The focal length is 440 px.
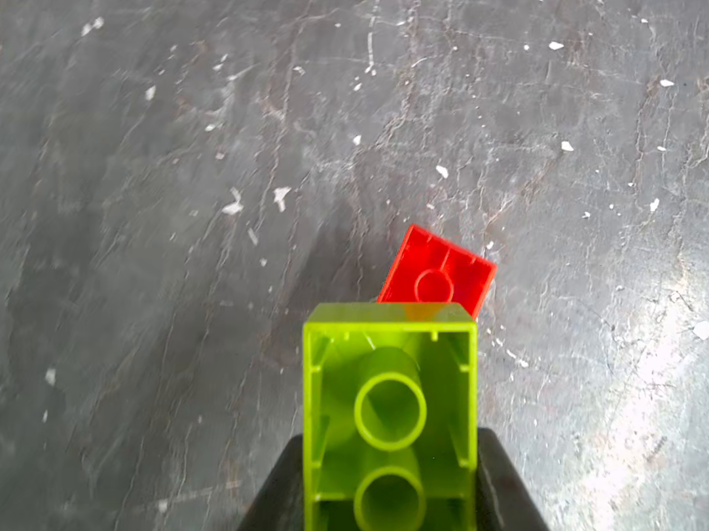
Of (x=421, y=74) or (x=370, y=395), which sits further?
(x=421, y=74)

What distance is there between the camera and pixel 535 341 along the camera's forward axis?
0.197 m

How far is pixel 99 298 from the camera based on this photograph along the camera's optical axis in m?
0.227

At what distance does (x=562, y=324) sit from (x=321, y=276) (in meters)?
0.113

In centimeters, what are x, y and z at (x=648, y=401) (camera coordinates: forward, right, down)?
(18.8, 12.8, 5.5)

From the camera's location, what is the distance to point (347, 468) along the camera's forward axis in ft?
0.272

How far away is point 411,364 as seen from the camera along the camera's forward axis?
8.2cm

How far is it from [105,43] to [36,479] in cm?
20.3

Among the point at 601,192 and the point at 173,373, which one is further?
the point at 173,373

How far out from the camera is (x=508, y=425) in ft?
0.642

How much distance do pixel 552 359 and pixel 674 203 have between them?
90mm

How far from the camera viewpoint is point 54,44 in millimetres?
243

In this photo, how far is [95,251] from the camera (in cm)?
22.9

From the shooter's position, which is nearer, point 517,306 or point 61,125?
point 517,306

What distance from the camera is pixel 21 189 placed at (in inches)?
9.34

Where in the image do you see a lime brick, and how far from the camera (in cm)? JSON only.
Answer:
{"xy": [391, 418], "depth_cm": 8.2}

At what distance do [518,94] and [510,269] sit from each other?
0.082 m

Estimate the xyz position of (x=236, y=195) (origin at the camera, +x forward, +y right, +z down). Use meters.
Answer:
(0.222, -0.058, -0.034)
